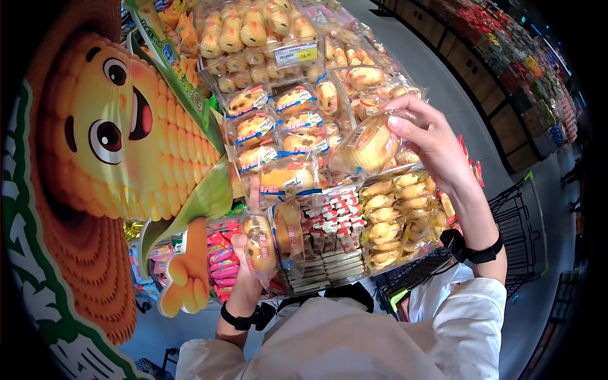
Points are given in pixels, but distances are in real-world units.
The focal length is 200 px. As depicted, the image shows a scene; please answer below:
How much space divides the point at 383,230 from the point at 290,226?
11.09 inches

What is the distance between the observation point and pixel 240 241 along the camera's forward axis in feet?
0.747

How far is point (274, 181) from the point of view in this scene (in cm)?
24.7

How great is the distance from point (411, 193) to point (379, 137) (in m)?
0.322

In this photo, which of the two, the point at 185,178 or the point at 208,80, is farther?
the point at 208,80

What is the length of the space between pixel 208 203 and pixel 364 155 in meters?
0.186

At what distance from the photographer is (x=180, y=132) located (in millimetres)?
184

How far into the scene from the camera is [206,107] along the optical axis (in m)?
0.271

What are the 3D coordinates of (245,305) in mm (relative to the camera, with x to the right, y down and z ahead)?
(-96, 205, 296)

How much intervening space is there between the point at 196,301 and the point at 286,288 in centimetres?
40.2

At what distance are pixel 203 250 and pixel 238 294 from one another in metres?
0.168

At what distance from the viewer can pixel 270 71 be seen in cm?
33.5

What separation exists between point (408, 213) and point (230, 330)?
0.452m

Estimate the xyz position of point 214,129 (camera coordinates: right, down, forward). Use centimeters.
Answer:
(-14.3, -10.5, 29.8)

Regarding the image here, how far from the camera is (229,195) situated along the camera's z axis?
30.2 cm

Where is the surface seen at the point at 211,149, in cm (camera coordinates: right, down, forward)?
(-13.2, -6.1, 26.7)

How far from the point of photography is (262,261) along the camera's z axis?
0.739 ft

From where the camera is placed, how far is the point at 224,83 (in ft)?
1.075

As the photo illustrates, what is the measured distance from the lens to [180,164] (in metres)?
0.177

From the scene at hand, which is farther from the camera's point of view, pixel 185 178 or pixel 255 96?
pixel 255 96
